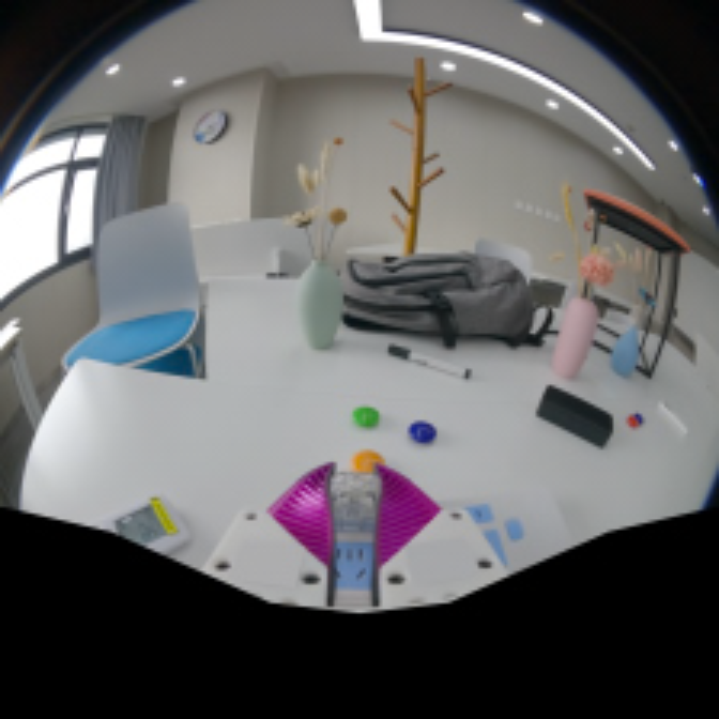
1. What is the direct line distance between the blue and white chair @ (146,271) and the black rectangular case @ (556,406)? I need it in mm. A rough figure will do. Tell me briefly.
About 1112 mm, straight-line.
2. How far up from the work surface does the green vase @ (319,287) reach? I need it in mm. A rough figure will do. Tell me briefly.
Its top is 134 mm up.
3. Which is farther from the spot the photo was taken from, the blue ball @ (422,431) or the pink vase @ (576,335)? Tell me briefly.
The pink vase, it's more distant.
